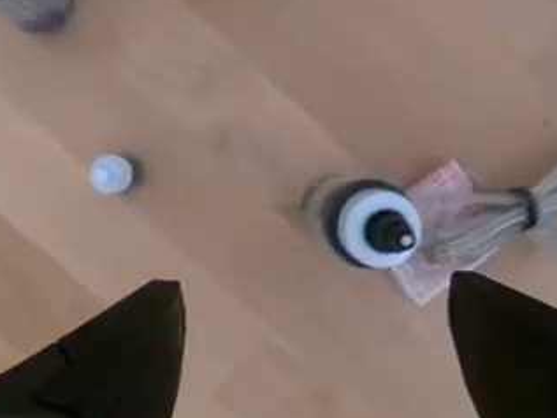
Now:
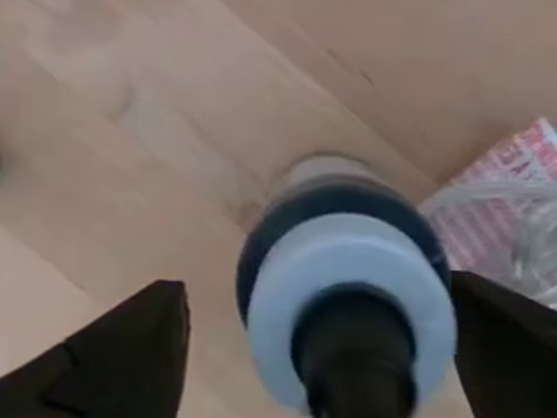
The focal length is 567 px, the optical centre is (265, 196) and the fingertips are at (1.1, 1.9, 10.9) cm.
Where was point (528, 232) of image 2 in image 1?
[445, 216]
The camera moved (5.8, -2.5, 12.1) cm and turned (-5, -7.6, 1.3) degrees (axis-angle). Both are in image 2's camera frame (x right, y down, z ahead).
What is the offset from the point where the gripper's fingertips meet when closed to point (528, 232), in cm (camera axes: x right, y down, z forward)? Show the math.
Match in image 1: (445, 216)
Lens distortion: small
Corrected for the turn = (445, 216) rotated by (5, 7.6, -1.3) degrees = (532, 161)
Parallax in y = 161 - 232 = -71 px
Pixels from centre = 161 - 196 = -35 px
Depth = (focal length × move down - pixels from centre × move ahead) / parallax = (567 × (-2.5) - (-35) × 12.1) / (-71) = (-1417.5 - (-423.5)) / (-71) = -994 / (-71) = 14.0 cm
Right of the camera = (x - centre x) × depth / focal length = (528 - 265) × 14.0 / 567 = 6.5 cm
Down from the camera = (y - centre y) × depth / focal length = (232 - 196) × 14.0 / 567 = 0.9 cm
From the fingertips = (right, down, depth) - fingertips = (6.5, 0.9, 14.0) - (1.1, 1.9, 10.9) = (5.4, -1.0, 3.1) cm
Is that point where the fingertips would close? no
